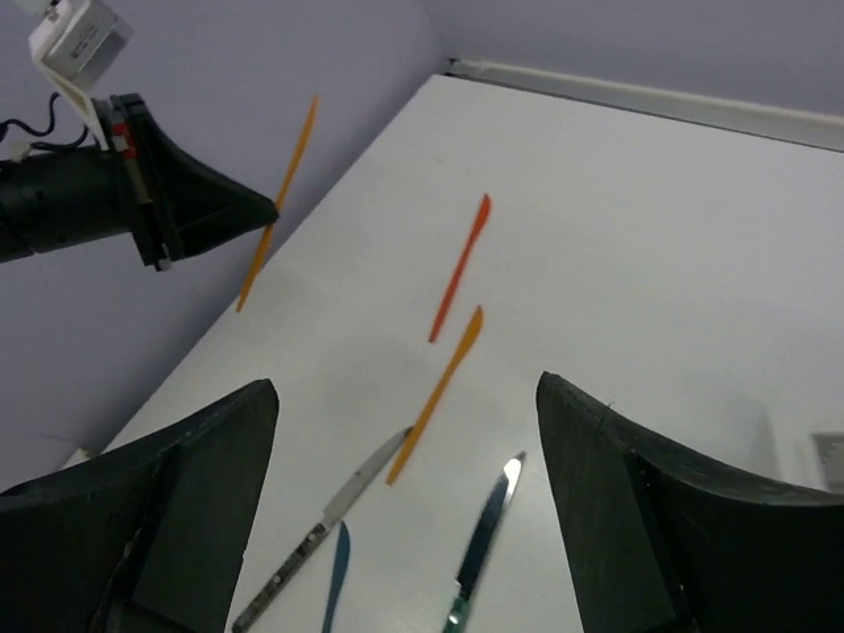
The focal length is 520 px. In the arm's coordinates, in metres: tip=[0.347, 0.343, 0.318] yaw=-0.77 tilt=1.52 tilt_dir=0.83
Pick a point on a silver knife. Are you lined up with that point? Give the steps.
Silver knife: pixel (352, 488)
Going straight down, the gripper lands at: (586, 573)
Gap right in the picture ≈ -0.192 m
Gap up in the picture ≈ 0.086 m
Picture right, in the arm's axes = (cos(yaw), sin(yaw)) = (cos(-0.77), sin(-0.77)) = (0.718, -0.696)
Picture up, in the arm's axes = (-sin(yaw), cos(yaw)) = (0.696, 0.718)
Move = gap right × picture right + gap up × picture up = -0.192 × (0.718, -0.696) + 0.086 × (0.696, 0.718) = (-0.078, 0.195) m
Goal = tip + move = (0.347, 0.343) + (-0.078, 0.195) = (0.269, 0.538) m
Length of the move = √((-0.078)² + 0.195²) = 0.210 m
Lined up (within 0.02 m)? 0.210 ≥ 0.02, so no
